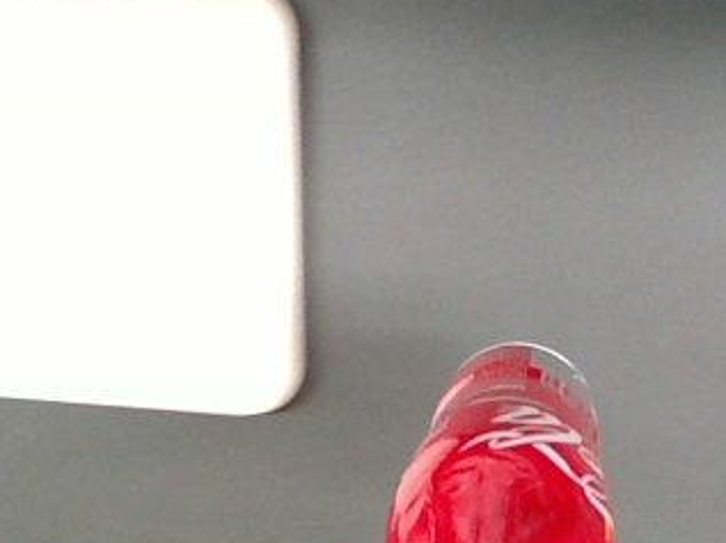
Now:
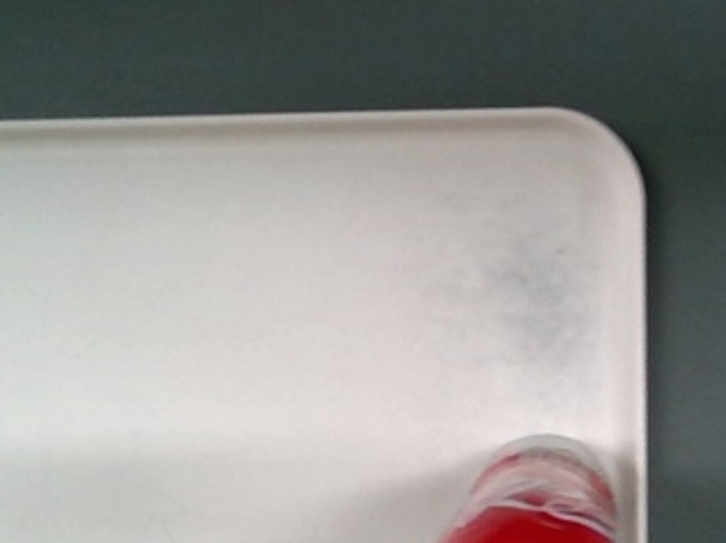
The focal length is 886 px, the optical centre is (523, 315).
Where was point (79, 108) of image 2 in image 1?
out of view
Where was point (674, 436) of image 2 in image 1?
[319, 187]
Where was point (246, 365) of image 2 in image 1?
[67, 130]
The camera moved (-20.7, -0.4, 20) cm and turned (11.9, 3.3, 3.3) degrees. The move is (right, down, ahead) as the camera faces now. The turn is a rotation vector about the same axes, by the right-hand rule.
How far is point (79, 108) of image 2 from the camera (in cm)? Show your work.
Same point in image 1: out of view, so can't triangulate
Depth by eye: about 32.6 cm
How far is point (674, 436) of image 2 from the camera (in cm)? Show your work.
Same point in image 1: (319, 187)
Lens distortion: small
Without the rotation = (319, 187) rotated by (-11.9, -3.3, -3.3) degrees = (264, 385)
Disparity in x = 264 - 674 = -410 px
Pixels from centre = 264 - 523 = -259 px
Depth = (focal length * move right - pixels from centre * move ahead) / disparity = (886 * (-20.7) - (-259) * 20) / (-410) = (-18340.2 - (-5180)) / (-410) = -13160.2 / (-410) = 32.1 cm
